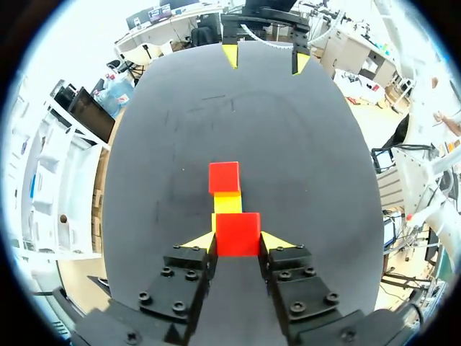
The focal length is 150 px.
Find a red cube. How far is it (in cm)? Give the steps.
Location: (238, 230)
Endpoints: (215, 234), (260, 234)
Size in pixels = 260 − 215 = 45 px
Physical size ≈ 3.1 cm
Distance from the camera = focal length × physical size ÷ size in pixels = 150 × 3.1 ÷ 45 = 10.3 cm
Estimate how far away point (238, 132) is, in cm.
30.1
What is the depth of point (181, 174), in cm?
27.9
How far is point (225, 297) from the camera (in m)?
0.206
